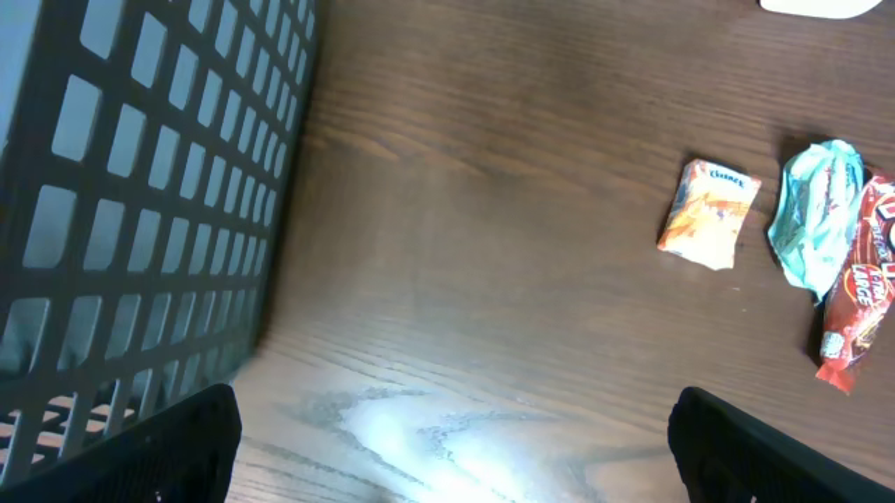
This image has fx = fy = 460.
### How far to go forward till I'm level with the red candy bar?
21.9 cm

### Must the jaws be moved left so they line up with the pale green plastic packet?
no

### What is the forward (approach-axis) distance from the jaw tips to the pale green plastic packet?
23.1 cm

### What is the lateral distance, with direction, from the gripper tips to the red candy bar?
30.8 cm right

